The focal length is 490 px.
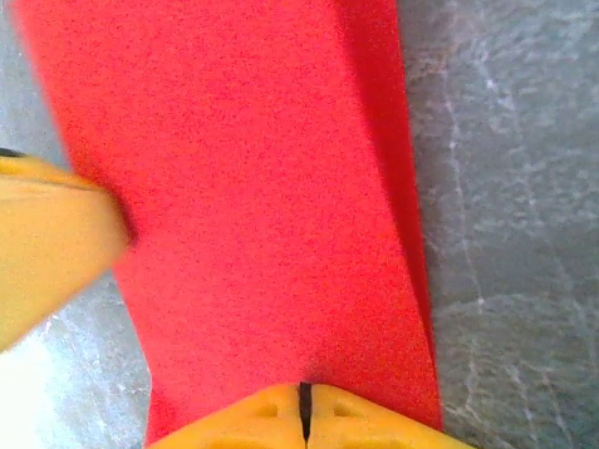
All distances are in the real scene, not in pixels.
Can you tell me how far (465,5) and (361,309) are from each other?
0.045m

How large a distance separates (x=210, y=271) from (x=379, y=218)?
0.147 feet

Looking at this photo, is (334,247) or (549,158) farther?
(334,247)

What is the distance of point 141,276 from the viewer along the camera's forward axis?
12.2 cm

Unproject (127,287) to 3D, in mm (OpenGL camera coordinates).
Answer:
(-45, -16, -128)

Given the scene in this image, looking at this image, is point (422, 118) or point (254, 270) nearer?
point (422, 118)

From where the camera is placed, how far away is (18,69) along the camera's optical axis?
17.3cm

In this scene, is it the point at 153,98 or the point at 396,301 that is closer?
the point at 396,301

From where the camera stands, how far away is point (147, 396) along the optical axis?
0.504ft

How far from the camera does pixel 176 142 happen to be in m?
0.096

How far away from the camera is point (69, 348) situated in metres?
0.202

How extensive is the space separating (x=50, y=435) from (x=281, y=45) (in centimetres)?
27.2

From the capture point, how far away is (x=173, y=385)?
12.8 centimetres

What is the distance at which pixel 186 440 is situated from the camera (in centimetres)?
7.0

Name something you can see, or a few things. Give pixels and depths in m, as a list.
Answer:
- sheet [258,179]: 0.084 m
- marbled tabletop [559,179]: 0.054 m

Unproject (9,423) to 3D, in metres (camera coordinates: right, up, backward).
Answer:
(-0.206, -0.142, -0.351)

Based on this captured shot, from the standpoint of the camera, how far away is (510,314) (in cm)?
6.2

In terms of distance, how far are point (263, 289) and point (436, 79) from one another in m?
0.049
